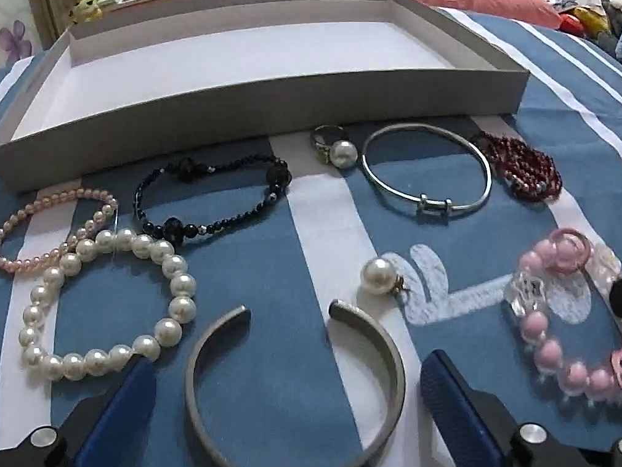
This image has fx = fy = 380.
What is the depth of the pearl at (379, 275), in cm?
13.4
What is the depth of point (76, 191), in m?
0.166
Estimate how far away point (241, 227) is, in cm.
15.4
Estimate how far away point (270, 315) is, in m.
0.130
